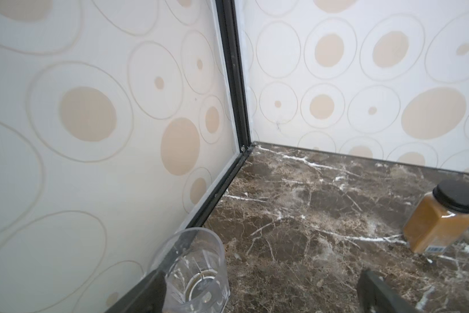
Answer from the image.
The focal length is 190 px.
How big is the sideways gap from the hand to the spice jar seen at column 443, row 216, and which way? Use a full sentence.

To be in line with the spice jar seen at column 443, row 216, the fingertips should slide 224 millimeters right.

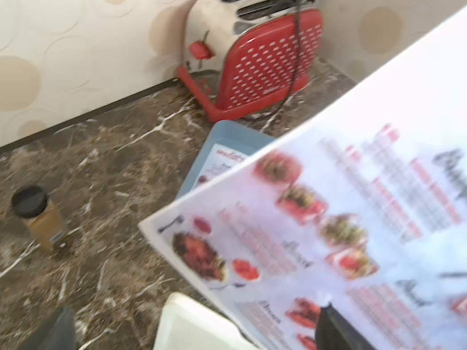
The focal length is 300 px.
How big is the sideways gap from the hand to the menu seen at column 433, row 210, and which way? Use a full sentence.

To be in line with the menu seen at column 433, row 210, the fingertips should slide 81 millimeters right.

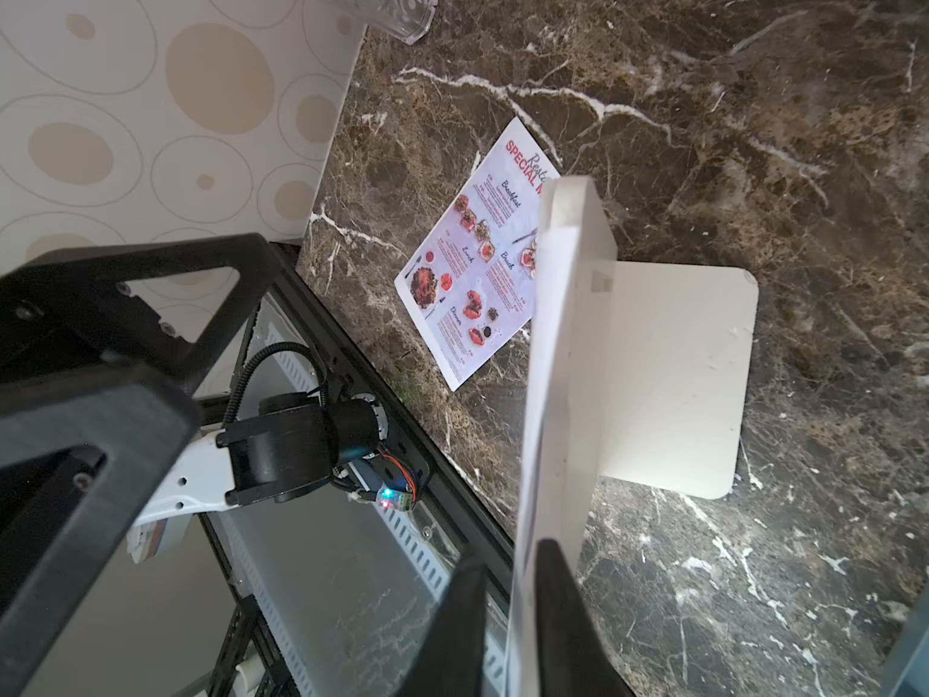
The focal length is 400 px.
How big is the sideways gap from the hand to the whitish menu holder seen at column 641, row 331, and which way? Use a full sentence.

To be in line with the whitish menu holder seen at column 641, row 331, the fingertips should slide 93 millimeters right.

